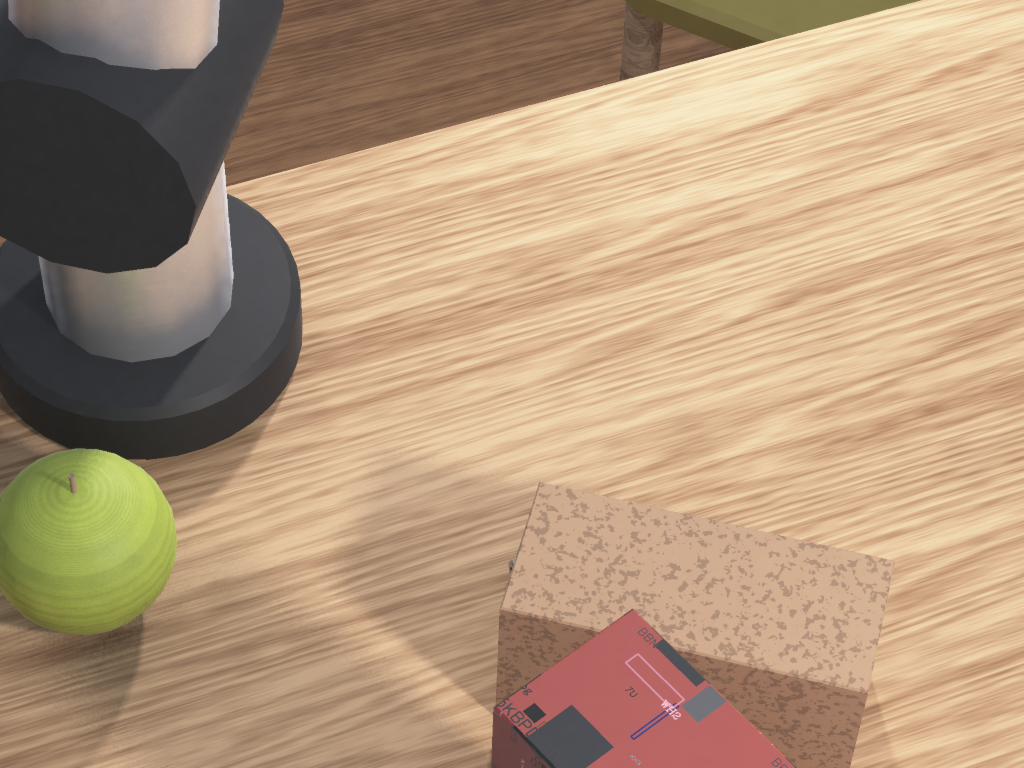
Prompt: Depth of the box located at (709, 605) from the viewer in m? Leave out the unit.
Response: 1.032

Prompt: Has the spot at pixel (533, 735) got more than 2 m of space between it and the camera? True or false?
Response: false

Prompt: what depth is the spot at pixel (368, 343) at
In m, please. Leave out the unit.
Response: 1.207

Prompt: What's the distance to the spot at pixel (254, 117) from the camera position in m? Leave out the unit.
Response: 2.432

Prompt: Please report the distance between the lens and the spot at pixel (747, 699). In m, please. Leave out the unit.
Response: 1.034

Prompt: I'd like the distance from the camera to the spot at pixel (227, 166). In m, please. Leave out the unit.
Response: 2.394

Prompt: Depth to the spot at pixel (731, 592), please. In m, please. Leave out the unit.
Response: 1.036

